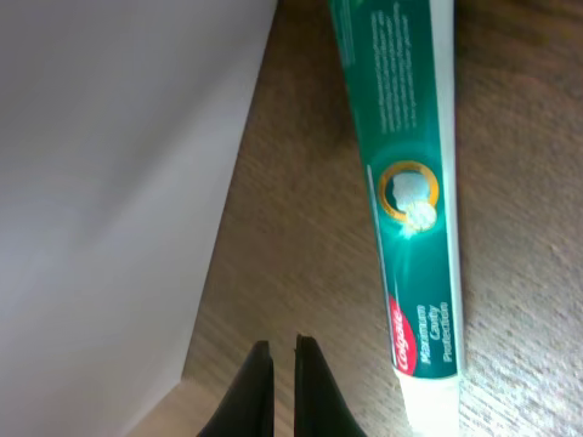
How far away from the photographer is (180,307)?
16.5 cm

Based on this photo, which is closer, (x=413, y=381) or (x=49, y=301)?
(x=49, y=301)

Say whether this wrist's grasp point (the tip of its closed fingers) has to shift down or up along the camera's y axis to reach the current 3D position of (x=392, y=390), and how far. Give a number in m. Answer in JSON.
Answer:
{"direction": "down", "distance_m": 0.029}

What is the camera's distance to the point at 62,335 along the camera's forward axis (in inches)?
4.02

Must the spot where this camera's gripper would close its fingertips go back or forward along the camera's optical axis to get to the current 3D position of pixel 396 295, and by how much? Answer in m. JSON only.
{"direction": "forward", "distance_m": 0.019}

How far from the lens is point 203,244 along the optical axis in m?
0.16

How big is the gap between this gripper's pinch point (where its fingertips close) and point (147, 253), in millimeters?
54

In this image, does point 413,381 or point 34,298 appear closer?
point 34,298

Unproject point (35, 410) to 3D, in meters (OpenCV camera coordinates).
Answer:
(-0.072, 0.054, 0.107)

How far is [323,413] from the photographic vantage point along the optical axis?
0.208ft

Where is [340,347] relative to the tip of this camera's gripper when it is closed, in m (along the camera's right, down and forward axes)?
(0.023, 0.015, 0.058)

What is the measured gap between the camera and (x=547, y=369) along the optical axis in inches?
4.77

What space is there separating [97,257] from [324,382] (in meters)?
0.07

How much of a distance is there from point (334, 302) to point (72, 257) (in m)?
0.09

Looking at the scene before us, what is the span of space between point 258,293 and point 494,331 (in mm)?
86

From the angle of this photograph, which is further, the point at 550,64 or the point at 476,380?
the point at 476,380

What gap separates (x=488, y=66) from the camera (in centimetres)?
10.4

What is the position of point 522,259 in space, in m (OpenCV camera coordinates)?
(0.066, 0.012, 0.115)

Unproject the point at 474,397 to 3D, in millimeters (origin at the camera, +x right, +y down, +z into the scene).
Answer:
(61, 60, 135)

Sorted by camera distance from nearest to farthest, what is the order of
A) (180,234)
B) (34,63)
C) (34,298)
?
1. (34,63)
2. (34,298)
3. (180,234)

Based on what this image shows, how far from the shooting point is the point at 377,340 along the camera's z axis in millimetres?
145

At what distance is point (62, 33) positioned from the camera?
6.5 centimetres

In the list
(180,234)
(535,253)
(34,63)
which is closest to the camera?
(34,63)

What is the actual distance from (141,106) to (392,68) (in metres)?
0.06

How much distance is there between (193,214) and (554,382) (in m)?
0.13

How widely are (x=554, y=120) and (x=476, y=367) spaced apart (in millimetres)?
79

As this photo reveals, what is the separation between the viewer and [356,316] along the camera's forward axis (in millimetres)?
145
